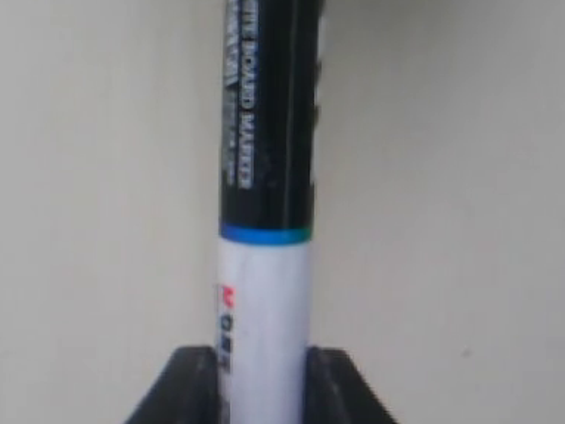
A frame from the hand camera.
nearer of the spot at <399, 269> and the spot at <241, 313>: The spot at <241, 313>.
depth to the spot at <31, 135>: 158 millimeters.
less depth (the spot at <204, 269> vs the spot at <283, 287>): The spot at <283, 287>.
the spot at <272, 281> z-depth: 108 millimeters.
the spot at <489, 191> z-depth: 152 millimeters.
